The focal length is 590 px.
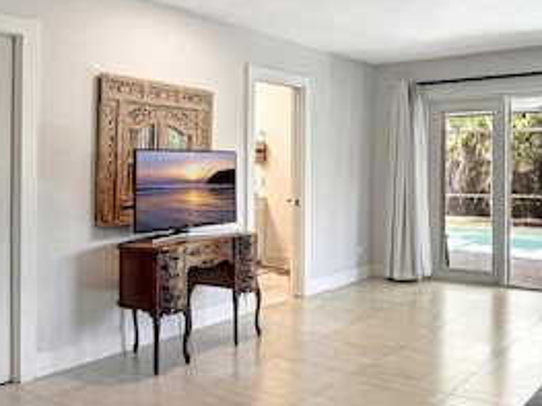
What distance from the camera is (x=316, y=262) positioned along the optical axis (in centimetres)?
615

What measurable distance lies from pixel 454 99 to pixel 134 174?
12.8ft

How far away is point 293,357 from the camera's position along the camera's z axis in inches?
162

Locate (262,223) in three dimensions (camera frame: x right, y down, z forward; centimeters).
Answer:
(-6, 25, 792)

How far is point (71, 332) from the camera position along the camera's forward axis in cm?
408

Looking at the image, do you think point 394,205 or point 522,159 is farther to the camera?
point 522,159

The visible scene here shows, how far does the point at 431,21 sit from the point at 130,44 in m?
2.40

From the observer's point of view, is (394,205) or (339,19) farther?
(394,205)

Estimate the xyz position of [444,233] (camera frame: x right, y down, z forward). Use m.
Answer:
(2.04, 0.35, 6.65)

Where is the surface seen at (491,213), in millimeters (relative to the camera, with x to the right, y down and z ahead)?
(2447, 108, 6222)

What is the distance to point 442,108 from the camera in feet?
21.4

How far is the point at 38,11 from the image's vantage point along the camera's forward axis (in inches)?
149

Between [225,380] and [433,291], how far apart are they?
3.04m

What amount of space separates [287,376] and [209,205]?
1.44m

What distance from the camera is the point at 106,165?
13.6 feet

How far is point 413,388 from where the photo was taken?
3.43m

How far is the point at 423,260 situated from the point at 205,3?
3.77m

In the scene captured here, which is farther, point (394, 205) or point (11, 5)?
point (394, 205)

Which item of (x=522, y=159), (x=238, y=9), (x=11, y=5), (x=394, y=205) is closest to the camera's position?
(x=11, y=5)

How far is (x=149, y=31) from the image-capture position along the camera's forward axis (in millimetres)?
4396

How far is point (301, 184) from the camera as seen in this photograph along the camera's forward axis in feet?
19.4

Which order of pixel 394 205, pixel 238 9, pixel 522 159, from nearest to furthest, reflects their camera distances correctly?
pixel 238 9, pixel 394 205, pixel 522 159

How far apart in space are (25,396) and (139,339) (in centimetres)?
95
